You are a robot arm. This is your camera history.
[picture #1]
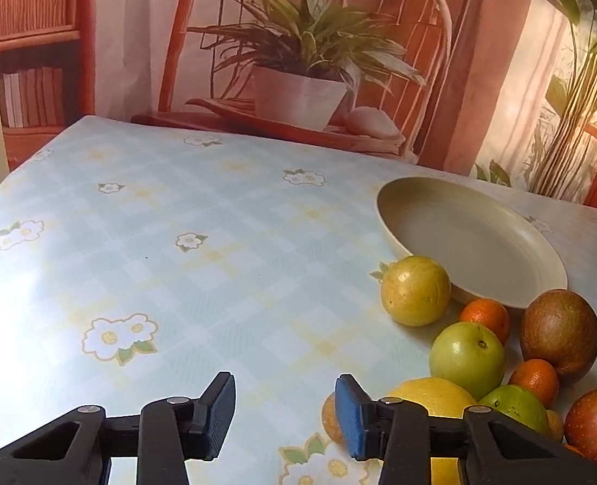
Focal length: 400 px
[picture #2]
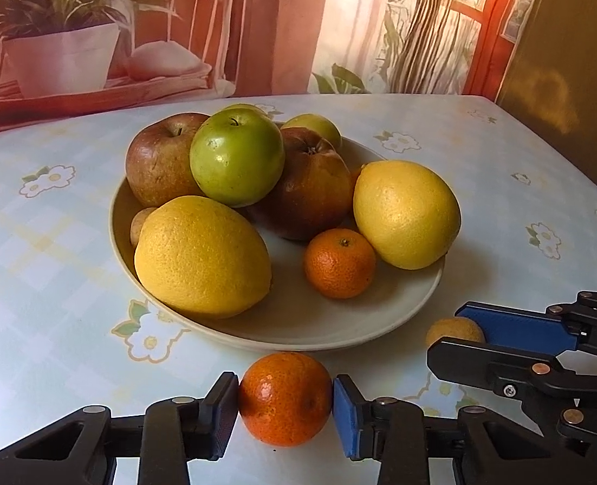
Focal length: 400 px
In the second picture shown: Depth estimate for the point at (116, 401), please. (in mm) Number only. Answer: 158
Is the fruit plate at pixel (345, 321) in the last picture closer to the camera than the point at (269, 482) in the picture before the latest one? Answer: no
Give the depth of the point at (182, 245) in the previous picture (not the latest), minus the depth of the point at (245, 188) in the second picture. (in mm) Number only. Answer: 121
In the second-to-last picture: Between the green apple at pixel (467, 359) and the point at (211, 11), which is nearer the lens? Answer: green apple at pixel (467, 359)
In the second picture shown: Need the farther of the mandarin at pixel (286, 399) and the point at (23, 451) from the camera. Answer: mandarin at pixel (286, 399)
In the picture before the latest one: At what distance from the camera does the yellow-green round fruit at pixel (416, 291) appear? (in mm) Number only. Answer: 249
